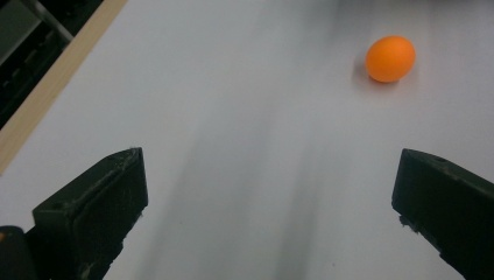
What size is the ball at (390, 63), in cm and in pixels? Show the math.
Actual size ~ 4.0 cm
Edge pixels: (390, 36), (390, 83)
Size in pixels = 83 - 36 = 47 px
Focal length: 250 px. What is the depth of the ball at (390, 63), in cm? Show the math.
Distance = focal length * actual size / size in pixels = 250 * 4.0 / 47 = 21.3 cm
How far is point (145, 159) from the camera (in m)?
0.26
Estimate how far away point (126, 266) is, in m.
0.21
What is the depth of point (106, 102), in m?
0.31
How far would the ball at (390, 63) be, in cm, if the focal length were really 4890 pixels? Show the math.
Distance = focal length * actual size / size in pixels = 4890 * 4.0 / 47 = 416.2 cm
